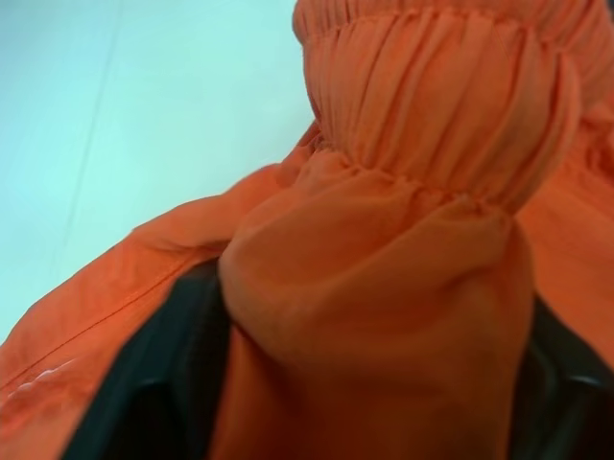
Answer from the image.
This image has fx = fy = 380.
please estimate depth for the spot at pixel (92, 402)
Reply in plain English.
Maybe 61 mm.
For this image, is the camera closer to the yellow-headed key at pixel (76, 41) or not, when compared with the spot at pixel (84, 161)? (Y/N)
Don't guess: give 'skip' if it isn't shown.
skip
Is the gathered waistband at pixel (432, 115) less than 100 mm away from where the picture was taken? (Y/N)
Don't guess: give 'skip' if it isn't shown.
Y.
